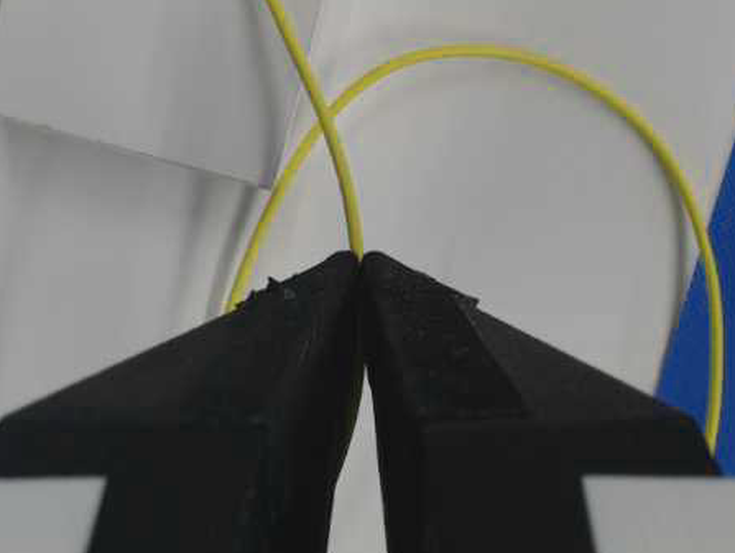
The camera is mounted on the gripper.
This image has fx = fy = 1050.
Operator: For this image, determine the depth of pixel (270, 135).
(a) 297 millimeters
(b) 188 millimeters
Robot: (b)
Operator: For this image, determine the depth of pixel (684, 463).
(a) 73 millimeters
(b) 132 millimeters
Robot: (a)
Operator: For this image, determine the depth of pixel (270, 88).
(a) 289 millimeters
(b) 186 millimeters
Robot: (b)
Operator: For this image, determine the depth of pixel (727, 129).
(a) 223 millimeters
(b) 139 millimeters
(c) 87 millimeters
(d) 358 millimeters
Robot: (a)
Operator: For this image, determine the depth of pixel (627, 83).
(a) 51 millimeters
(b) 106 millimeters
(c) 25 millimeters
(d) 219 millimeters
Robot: (d)
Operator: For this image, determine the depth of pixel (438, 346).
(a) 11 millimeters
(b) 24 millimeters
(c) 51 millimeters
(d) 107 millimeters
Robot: (d)
